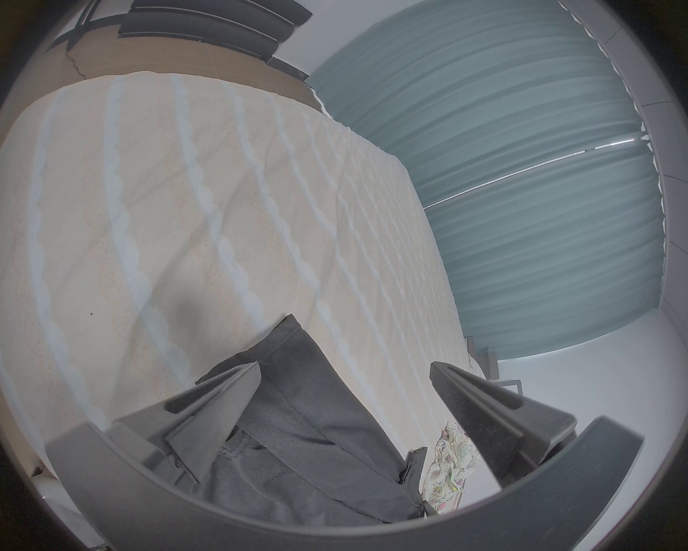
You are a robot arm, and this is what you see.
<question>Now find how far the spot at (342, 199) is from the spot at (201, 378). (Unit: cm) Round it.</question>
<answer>33</answer>
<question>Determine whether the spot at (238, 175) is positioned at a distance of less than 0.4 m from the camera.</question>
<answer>yes</answer>
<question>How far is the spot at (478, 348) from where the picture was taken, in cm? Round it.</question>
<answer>160</answer>
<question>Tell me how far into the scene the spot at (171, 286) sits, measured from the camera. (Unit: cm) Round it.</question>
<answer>11</answer>
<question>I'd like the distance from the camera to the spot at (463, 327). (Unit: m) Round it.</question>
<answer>1.60</answer>
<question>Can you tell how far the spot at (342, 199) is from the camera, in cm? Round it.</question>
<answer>33</answer>
